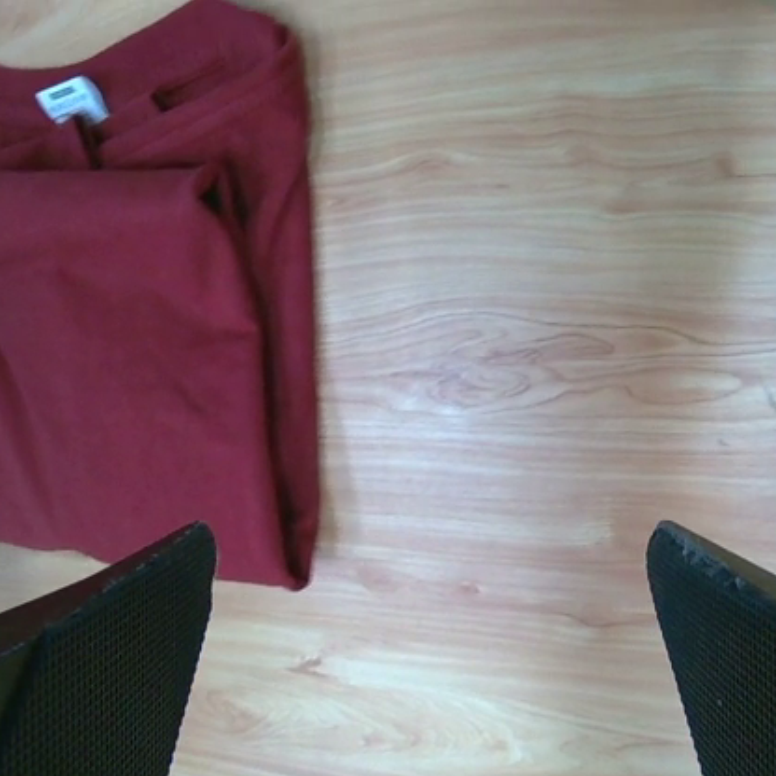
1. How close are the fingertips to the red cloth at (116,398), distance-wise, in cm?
25 cm.
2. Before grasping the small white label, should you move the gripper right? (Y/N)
N.
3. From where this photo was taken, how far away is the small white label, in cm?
32 cm.
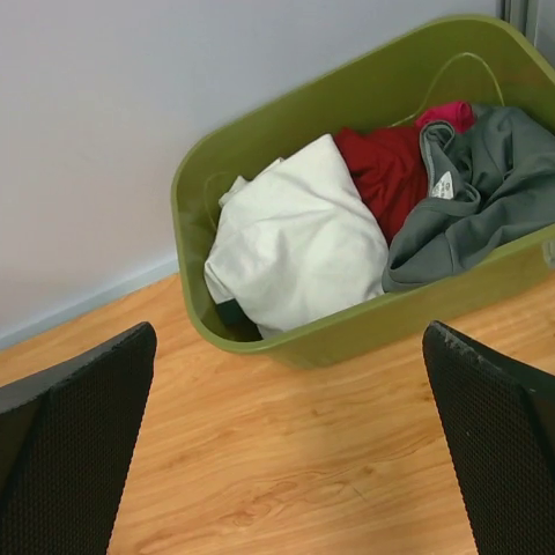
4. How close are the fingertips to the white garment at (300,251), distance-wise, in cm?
31 cm.
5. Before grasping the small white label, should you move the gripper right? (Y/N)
Y.
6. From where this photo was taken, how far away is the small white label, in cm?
40 cm.
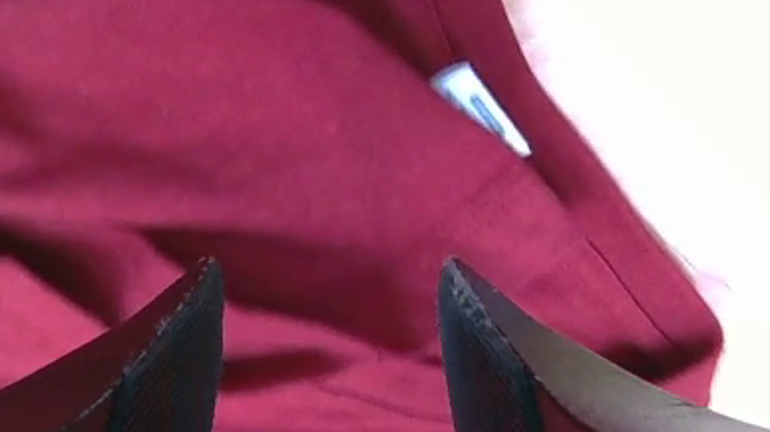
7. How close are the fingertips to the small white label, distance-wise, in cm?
6 cm.
